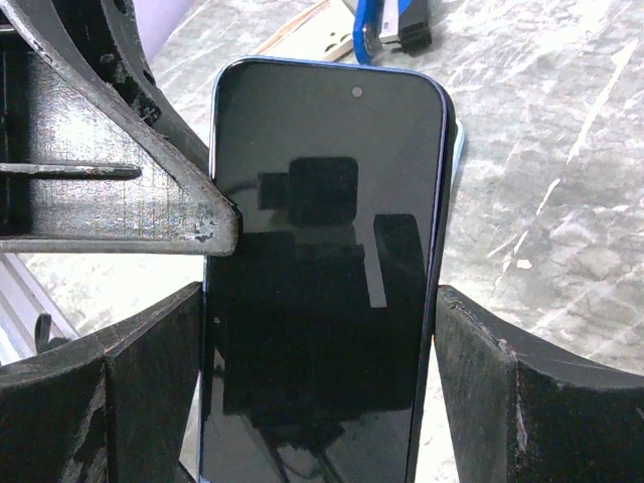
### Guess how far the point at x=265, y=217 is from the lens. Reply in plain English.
Maybe 0.134 meters.

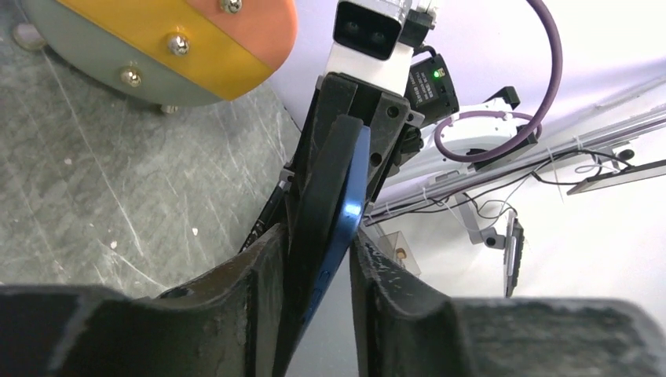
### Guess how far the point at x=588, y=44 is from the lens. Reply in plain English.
Maybe 0.690 meters.

